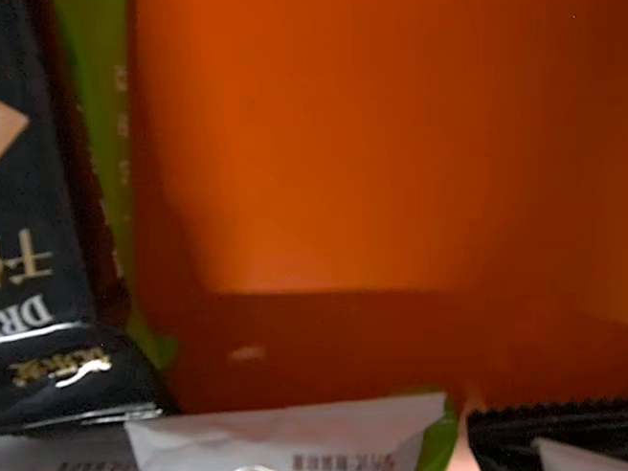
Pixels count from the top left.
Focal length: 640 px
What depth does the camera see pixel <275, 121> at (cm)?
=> 13.1 centimetres
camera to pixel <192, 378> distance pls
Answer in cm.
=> 14.1 centimetres
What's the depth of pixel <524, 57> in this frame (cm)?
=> 11.8 centimetres
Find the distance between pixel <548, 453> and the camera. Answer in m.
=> 0.098 metres
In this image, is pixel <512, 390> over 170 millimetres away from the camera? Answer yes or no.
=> No
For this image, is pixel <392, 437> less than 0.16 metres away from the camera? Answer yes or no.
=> Yes
